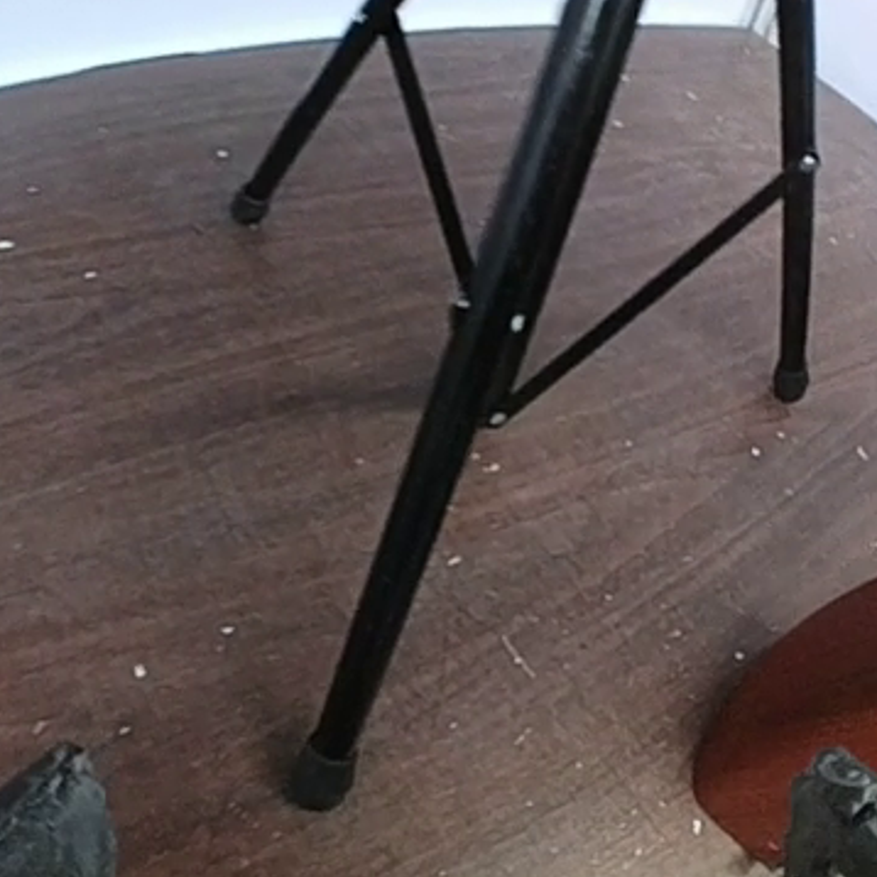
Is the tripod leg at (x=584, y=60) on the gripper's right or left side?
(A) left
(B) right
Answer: B
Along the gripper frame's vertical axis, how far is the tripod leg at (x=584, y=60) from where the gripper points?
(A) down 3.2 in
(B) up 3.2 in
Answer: B
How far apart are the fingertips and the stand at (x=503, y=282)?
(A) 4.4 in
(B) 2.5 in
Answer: A
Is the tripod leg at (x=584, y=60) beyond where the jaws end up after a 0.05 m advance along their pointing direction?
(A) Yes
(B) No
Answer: A
